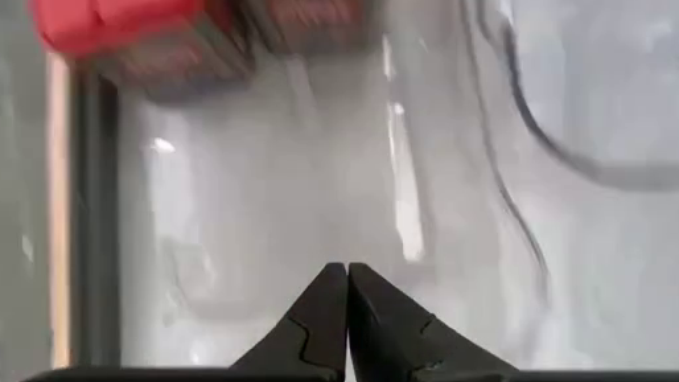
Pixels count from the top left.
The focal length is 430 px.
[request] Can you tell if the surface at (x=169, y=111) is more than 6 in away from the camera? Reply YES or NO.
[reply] YES.
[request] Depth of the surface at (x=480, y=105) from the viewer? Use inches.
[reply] Around 8.9 in.
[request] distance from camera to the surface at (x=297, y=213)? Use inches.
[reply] Around 9.0 in.
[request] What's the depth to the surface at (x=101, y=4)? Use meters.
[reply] Around 0.149 m.
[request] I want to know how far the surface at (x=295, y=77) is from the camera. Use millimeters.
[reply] Around 232 mm.
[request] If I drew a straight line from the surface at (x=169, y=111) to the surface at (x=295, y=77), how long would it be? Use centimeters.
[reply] Around 7.3 cm.
